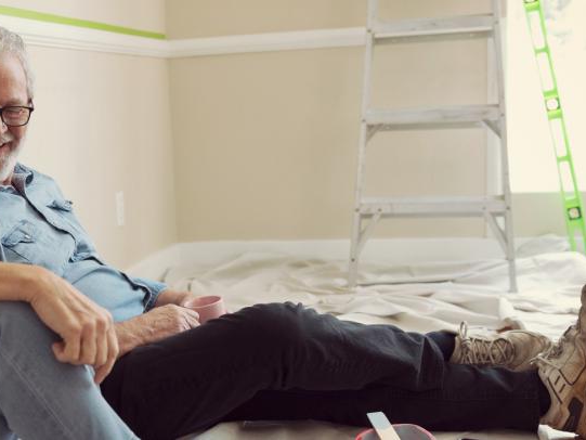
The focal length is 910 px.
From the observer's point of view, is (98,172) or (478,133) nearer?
(98,172)

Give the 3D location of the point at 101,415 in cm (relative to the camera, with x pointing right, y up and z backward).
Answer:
(-25, -25, -115)

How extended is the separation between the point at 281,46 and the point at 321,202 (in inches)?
26.7

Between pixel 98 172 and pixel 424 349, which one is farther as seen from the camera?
pixel 98 172

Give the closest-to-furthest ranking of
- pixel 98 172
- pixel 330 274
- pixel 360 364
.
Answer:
pixel 360 364 → pixel 98 172 → pixel 330 274

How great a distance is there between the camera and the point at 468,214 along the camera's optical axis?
3.46 metres

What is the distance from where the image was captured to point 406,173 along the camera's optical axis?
12.7 feet

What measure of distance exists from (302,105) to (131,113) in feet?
2.64

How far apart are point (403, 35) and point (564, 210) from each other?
1003 millimetres

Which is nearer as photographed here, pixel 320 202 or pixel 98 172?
pixel 98 172

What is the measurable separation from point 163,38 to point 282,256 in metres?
1.05

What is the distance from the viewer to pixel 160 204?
3.81m

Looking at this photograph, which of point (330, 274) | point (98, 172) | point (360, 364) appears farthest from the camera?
point (330, 274)

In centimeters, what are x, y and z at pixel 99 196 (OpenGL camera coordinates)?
(-64, 8, -298)

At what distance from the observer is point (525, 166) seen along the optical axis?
13.2ft

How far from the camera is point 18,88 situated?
1779mm

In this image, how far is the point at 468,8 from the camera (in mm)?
3718

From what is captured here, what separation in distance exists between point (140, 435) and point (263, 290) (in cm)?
179

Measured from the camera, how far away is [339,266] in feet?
12.2

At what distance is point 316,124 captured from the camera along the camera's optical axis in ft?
12.7

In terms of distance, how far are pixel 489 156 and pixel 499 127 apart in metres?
0.39

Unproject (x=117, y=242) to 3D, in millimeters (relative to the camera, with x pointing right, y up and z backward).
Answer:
(-620, -79, -3179)

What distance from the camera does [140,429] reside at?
151 centimetres
